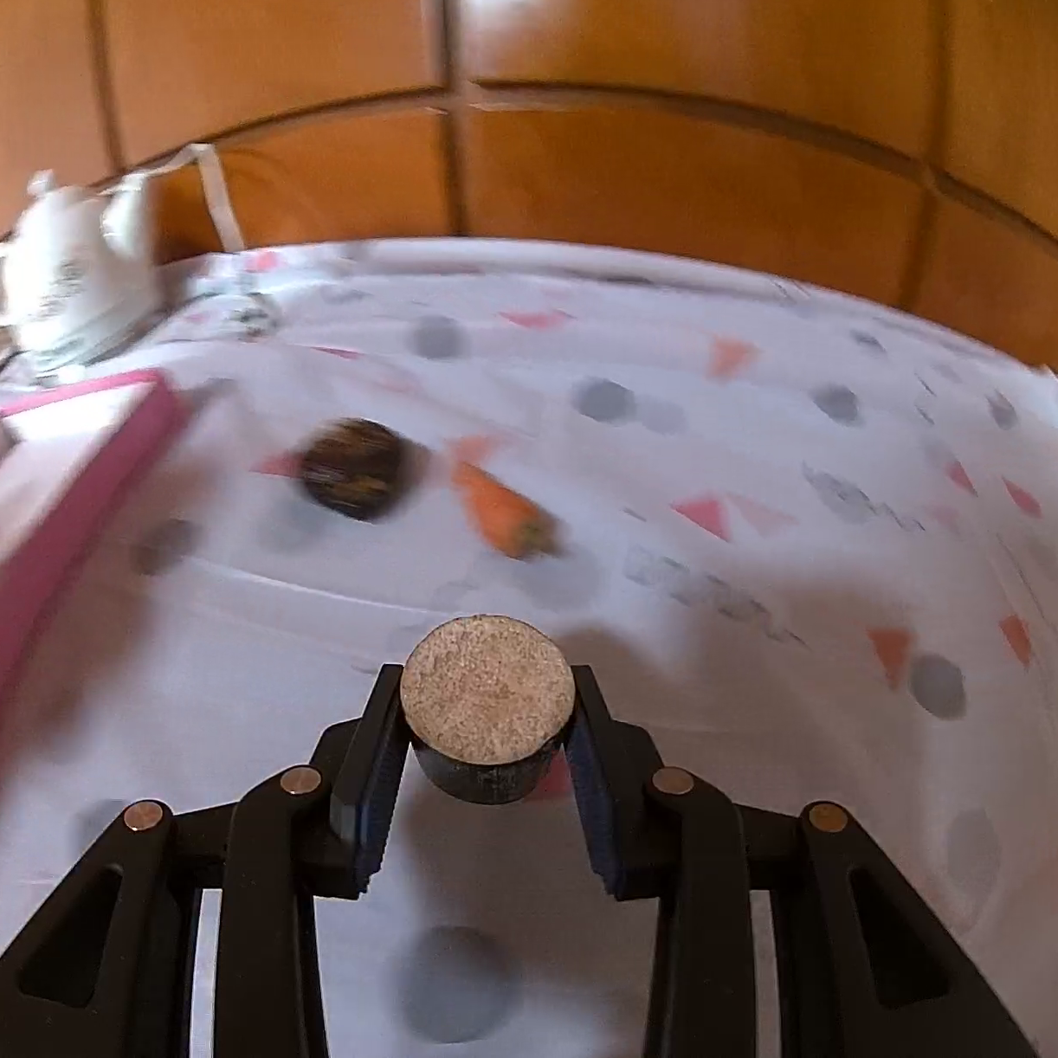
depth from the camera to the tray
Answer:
24.4cm
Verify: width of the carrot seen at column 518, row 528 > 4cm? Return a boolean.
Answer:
False
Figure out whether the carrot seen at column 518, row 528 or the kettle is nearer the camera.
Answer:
The carrot
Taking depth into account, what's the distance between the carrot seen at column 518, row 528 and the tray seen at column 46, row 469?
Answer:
28.9cm
